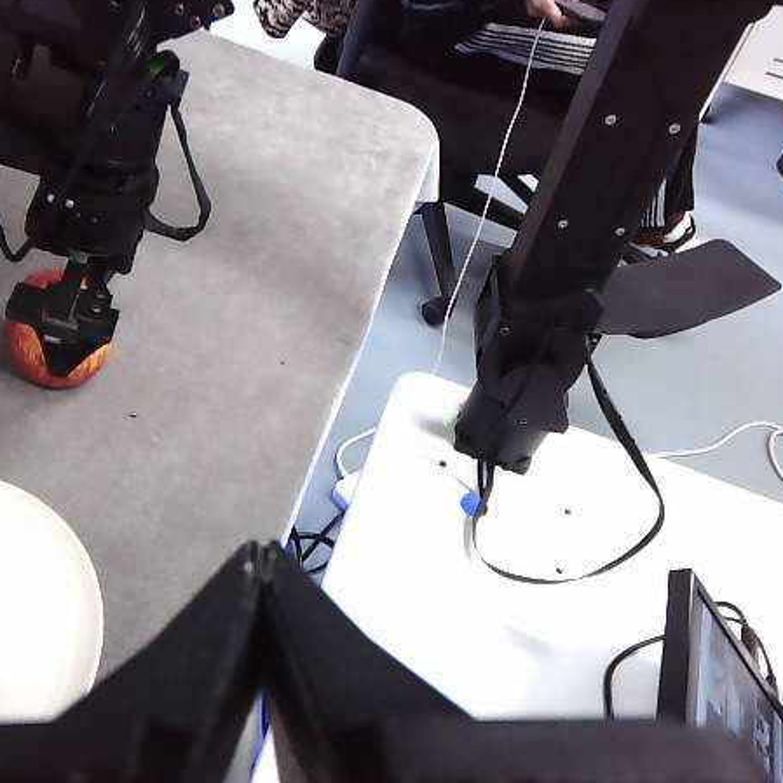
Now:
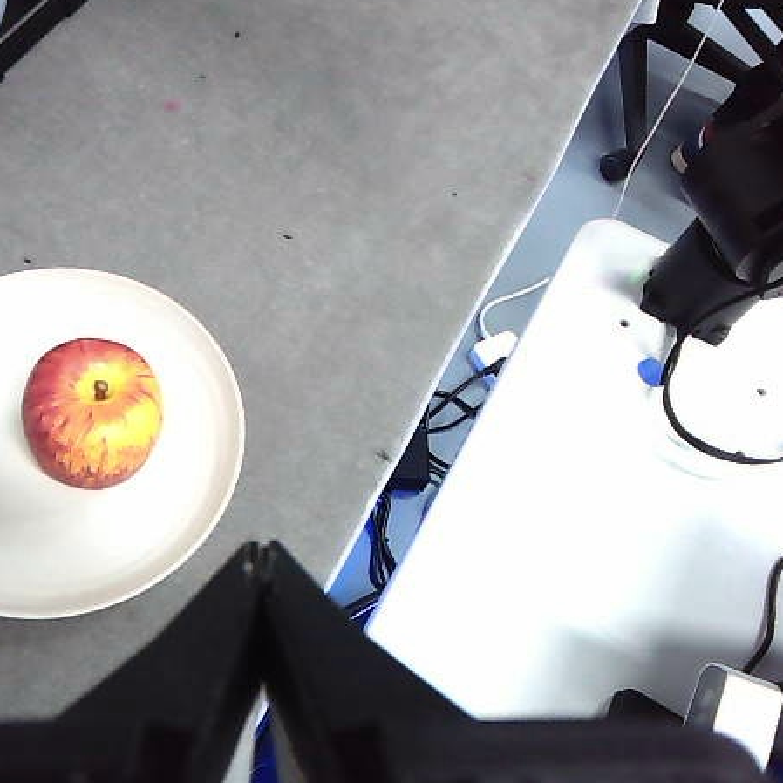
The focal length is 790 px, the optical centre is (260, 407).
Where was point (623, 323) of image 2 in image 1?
[441, 463]
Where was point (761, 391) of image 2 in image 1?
[567, 511]
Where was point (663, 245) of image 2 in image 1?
[465, 390]
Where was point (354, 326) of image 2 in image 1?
[204, 494]
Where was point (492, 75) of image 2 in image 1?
[302, 258]
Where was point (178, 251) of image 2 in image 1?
[27, 441]
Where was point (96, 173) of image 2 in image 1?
out of view
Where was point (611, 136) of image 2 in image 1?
[427, 287]
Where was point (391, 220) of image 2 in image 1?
[228, 391]
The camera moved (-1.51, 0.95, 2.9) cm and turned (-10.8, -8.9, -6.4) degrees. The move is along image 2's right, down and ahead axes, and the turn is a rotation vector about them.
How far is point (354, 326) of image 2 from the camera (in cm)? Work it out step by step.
Match in image 1: (204, 494)
Lens distortion: small
Corrected for the turn = (204, 494) rotated by (10.8, 8.9, 6.4) degrees = (326, 345)
Disparity in x = 326 - 354 = -28 px
Pixels from centre = 326 - 260 = 66 px
Depth = (focal length * move right - pixels from centre * move ahead) / disparity = (790 * (-1.51) - 66 * 2.9) / (-28) = (-1192.9 - 191.4) / (-28) = -1384.3 / (-28) = 49.4 cm
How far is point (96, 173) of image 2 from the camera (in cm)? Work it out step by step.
Match in image 1: out of view, so can't triangulate
Depth by eye ~ 52.7 cm
